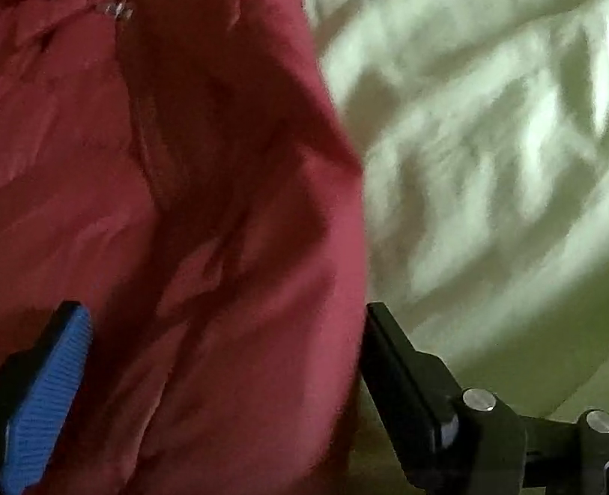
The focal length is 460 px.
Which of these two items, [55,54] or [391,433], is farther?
[55,54]

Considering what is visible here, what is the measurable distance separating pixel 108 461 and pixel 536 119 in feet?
0.555

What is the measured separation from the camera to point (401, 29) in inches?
7.12

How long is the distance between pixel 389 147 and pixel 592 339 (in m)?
0.095

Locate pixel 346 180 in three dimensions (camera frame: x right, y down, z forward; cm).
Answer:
(1.1, -1.6, 11.5)

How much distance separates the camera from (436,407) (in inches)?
3.12

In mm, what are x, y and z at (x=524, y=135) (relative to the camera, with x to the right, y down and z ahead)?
(80, -36, 148)

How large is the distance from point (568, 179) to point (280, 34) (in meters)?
0.109

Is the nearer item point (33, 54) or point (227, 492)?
point (227, 492)

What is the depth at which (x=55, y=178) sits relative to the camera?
0.508 ft

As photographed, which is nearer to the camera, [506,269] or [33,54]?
[506,269]

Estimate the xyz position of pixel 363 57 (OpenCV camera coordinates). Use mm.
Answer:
(27, -77, 179)

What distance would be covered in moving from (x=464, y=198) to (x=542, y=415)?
74mm

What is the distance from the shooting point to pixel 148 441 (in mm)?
91

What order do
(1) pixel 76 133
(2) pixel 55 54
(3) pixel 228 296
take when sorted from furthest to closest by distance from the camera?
(2) pixel 55 54 → (1) pixel 76 133 → (3) pixel 228 296

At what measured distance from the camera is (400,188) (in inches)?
6.05

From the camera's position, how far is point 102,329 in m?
0.121

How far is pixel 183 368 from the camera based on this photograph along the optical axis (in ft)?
0.317

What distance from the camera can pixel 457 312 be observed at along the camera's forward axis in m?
0.135

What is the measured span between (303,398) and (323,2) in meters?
0.184

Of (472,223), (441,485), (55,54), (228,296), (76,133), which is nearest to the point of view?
(441,485)

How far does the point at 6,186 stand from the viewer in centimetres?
16.8

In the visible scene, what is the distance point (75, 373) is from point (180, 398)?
0.093 feet
